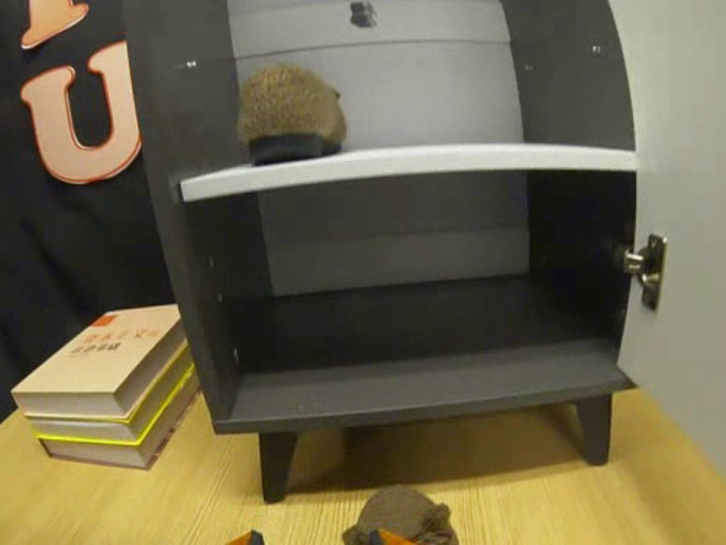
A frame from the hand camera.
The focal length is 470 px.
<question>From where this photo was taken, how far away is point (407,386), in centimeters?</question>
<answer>Approximately 37.0 cm.</answer>
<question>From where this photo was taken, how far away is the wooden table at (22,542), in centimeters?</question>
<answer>Approximately 31.3 cm.</answer>
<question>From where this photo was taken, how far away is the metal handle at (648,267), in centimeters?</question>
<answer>Approximately 29.2 cm.</answer>
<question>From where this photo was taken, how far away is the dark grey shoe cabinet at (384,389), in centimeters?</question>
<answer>Approximately 36.7 cm.</answer>
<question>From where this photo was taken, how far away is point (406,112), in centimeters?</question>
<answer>Approximately 53.3 cm.</answer>
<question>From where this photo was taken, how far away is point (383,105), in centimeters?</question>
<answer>Approximately 52.9 cm.</answer>
